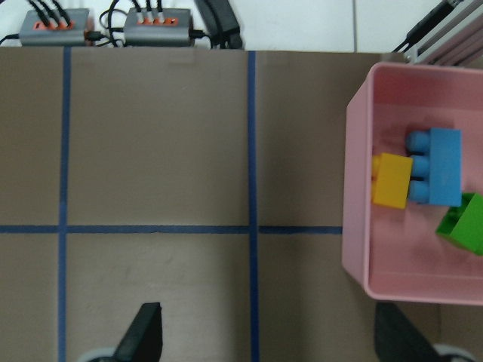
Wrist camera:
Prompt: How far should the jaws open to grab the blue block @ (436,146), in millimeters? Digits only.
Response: 56

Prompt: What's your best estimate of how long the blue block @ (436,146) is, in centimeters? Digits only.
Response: 9.2

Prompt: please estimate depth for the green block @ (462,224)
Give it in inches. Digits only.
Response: 16.3

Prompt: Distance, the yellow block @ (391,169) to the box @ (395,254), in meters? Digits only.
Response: 0.111

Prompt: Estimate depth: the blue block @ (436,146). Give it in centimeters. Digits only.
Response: 42.1

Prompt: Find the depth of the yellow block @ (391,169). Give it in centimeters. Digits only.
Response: 41.8

